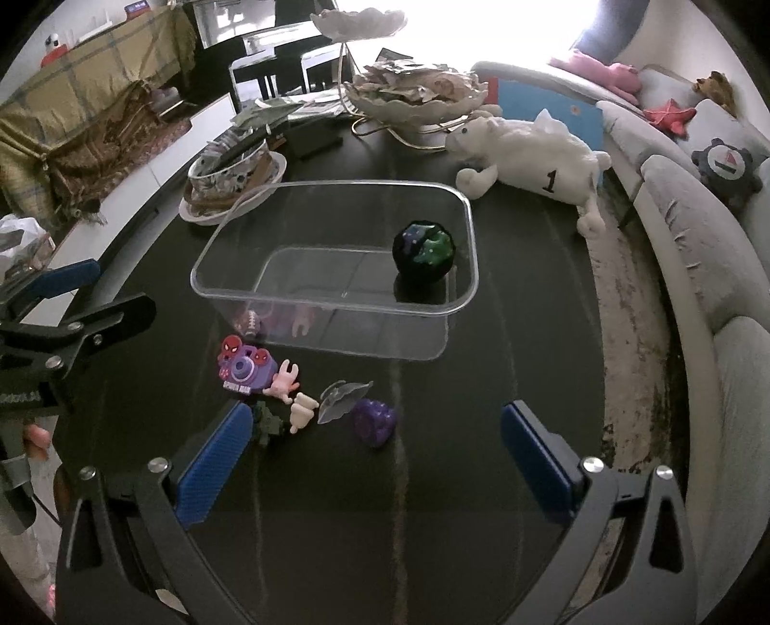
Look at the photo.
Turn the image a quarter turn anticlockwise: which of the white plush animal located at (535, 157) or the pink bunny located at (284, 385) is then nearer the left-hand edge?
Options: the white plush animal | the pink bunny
the white plush animal
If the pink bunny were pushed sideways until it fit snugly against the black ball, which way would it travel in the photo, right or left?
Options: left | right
right
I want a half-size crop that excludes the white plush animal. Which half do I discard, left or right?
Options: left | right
right
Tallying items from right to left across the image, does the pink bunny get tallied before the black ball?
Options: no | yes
no
